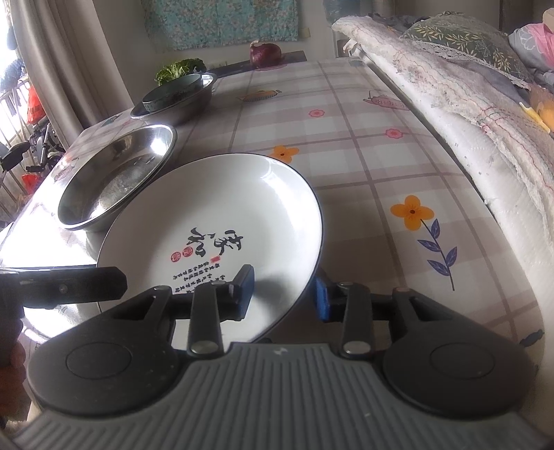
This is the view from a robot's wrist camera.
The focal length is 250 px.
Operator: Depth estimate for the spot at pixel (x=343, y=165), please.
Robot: The camera sees the spot at pixel (x=343, y=165) at a depth of 9.8 in.
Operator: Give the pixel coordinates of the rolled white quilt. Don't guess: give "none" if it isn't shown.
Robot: (x=467, y=114)
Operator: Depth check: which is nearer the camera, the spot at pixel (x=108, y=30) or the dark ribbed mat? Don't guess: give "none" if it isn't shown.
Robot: none
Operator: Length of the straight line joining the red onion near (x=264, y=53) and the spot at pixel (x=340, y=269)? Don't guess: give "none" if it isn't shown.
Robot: Between the red onion near (x=264, y=53) and the spot at pixel (x=340, y=269), the distance is 26.2 in.
